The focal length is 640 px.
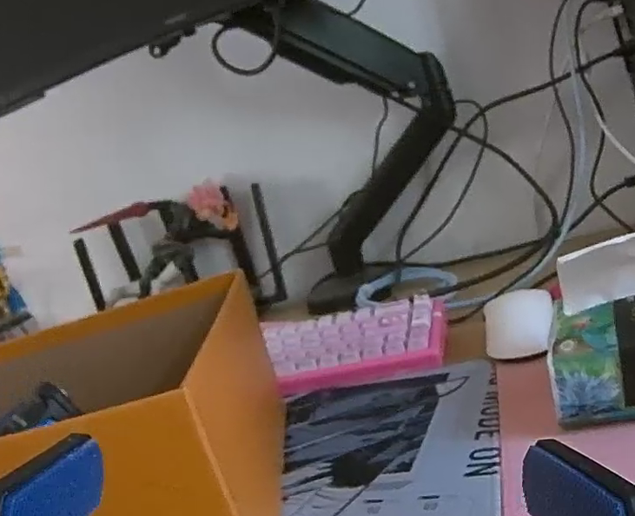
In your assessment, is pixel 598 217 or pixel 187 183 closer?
pixel 598 217

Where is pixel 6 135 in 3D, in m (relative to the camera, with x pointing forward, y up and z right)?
(0.902, 0.191, -0.472)

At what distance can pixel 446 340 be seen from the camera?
547 mm

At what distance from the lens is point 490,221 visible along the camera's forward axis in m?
0.78

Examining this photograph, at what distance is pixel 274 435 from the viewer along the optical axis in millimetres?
417

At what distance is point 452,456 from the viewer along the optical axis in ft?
1.18

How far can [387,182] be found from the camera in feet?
2.52

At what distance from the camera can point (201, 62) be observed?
811 mm

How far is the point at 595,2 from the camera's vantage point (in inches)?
26.54

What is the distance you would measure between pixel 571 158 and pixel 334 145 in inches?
11.43

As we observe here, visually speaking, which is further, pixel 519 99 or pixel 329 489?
pixel 519 99

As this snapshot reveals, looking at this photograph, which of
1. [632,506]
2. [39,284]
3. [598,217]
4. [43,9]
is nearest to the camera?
[632,506]

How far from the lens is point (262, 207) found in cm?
80.8

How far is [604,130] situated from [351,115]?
0.30m

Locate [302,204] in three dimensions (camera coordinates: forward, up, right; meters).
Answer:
(0.827, 0.068, -0.019)

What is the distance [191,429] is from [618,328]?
225 millimetres

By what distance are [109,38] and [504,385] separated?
1.498 feet

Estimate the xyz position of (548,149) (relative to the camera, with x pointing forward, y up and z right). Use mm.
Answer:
(737, 130, 275)

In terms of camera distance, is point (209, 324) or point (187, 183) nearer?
point (209, 324)

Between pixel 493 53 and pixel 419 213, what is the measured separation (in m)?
0.22

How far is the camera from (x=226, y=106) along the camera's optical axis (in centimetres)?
81.8

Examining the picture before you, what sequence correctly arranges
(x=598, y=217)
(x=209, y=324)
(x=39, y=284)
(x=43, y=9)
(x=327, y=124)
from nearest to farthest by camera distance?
(x=209, y=324) < (x=43, y=9) < (x=598, y=217) < (x=327, y=124) < (x=39, y=284)

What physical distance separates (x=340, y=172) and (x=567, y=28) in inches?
13.08
